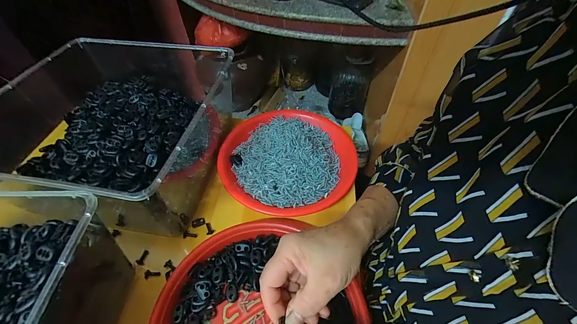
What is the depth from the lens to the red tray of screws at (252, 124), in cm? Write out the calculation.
Edge pixels: (216, 163), (358, 163)
Physical size across the line of sight ~ 24.3 cm
Size in the image = 358 - 216 = 142 px
Focal length ~ 260 px
Depth = focal length * physical size / size in the image = 260 * 24.3 / 142 = 44.5 cm
